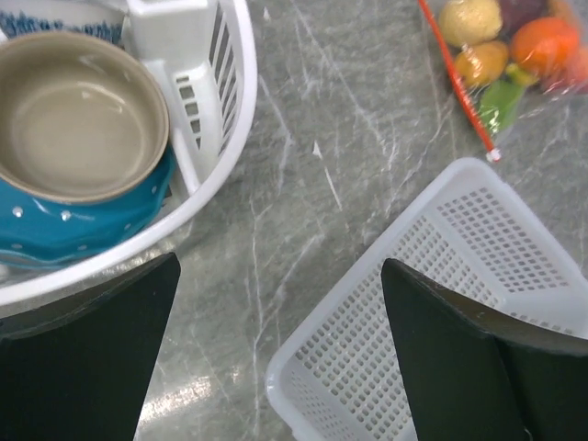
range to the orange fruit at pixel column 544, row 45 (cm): 48
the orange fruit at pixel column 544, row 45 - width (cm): 8
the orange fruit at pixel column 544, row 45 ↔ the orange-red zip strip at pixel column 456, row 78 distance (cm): 12
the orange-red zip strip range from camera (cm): 49
